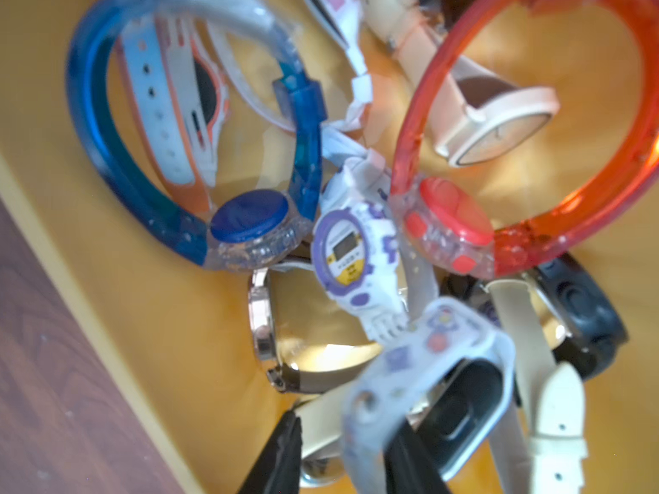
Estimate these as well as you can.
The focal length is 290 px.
How far away from the viewer does the blurred white watch at pixel (424, 368) sit (millimeters)?
Approx. 69 millimeters

the camera and point (389, 366) less than 160 millimeters apart? Write 1 for yes and 0 for no.
1

Say the depth of point (352, 165). Report lengths in millimeters.
Approx. 98 millimeters

Which is nearer in depth, point (433, 337) or point (541, 267)?
Point (433, 337)

What's the depth to point (593, 308) (millimeters)?
Approx. 90 millimeters

Can you tell how far point (364, 200) is from the camera (millimeters)?
Approx. 89 millimeters

How far away does point (317, 226) sit from the point where this was shot (millimeters)?
Approx. 94 millimeters

